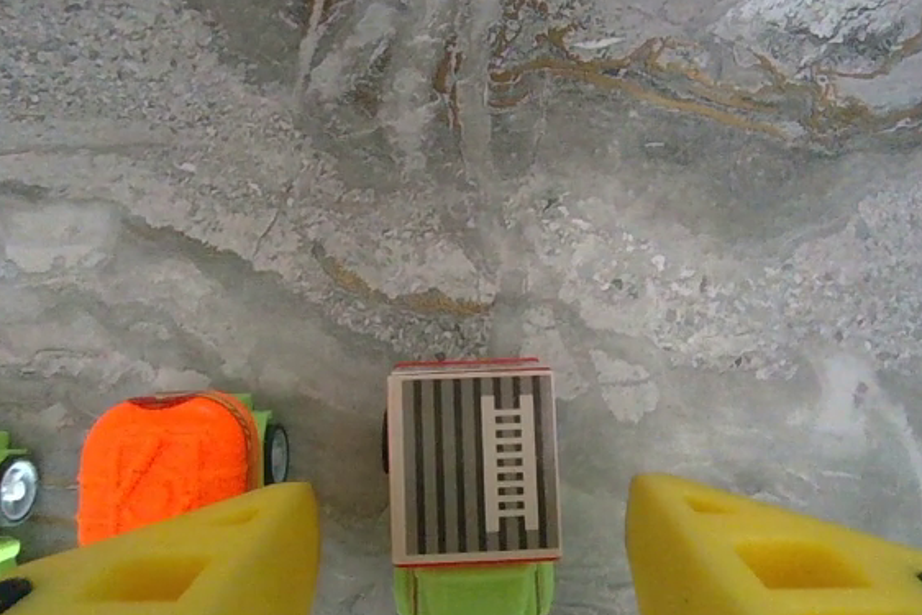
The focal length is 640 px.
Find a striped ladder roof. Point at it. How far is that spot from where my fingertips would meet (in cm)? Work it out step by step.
Where the fingertips would meet: at (473, 508), depth ≈ 9.3 cm
Striped ladder roof: at (476, 486), depth ≈ 9.6 cm
Ahead = object depth - fingertip depth = 9.6 - 9.3 = 0.3 cm
Right of the fingertips ≈ 0.0 cm
Down from the fingertips ≈ -0.2 cm
Total distance = √(ahead² + right² + down²) = √(0.3² + 0.0² + (-0.2)²) = 0.4 cm
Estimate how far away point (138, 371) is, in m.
0.13
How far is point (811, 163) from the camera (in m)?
0.14
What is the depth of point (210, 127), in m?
0.14
